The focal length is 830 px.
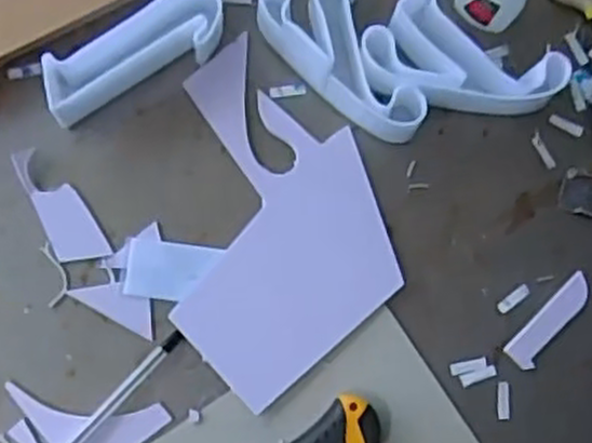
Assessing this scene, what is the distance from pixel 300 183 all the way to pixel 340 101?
6.1 centimetres

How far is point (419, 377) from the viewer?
558 millimetres

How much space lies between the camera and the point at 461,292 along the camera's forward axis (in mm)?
573

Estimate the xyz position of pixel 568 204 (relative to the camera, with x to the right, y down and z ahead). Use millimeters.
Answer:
(193, -11, 582)

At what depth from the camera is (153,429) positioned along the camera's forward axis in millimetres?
541

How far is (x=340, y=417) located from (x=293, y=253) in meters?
0.115

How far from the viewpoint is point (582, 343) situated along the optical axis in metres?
0.571

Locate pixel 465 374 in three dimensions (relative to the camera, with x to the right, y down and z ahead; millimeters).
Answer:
(117, 106, 562)

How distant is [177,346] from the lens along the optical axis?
55.2 cm

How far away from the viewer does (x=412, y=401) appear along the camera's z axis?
55.4cm

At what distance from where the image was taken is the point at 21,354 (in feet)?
1.799

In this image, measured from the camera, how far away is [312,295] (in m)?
0.559

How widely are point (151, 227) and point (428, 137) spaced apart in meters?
0.201

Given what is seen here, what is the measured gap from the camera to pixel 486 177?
23.13 inches

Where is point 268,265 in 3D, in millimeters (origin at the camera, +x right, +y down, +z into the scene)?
(-18, 30, 561)

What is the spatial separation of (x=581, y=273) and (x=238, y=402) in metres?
0.255

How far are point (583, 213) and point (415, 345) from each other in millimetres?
152

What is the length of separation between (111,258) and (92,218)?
3.0cm
